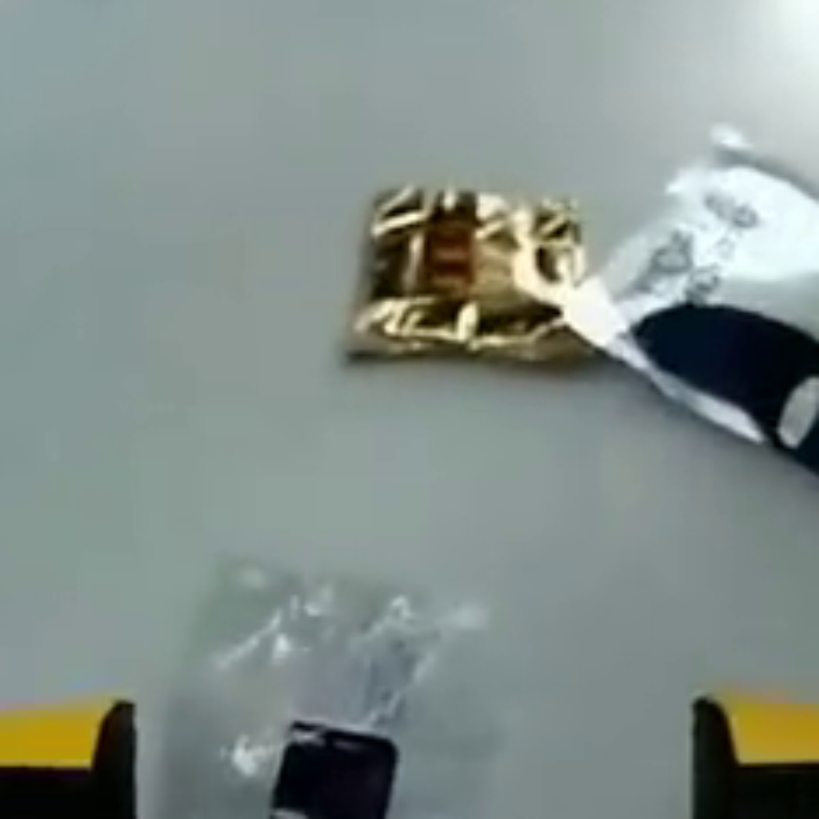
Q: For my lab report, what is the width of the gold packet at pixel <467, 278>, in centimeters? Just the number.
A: 5.9
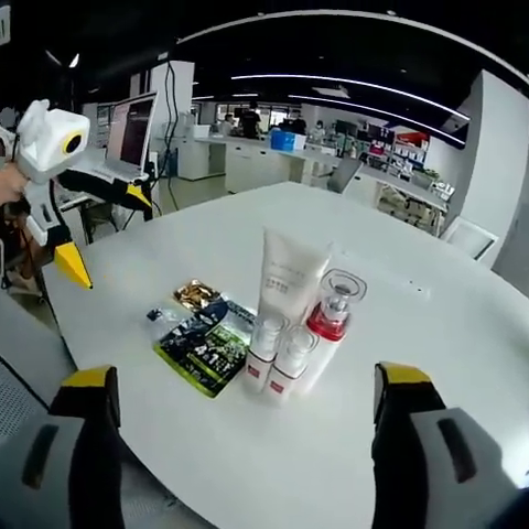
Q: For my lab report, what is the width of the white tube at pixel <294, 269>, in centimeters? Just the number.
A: 5.1
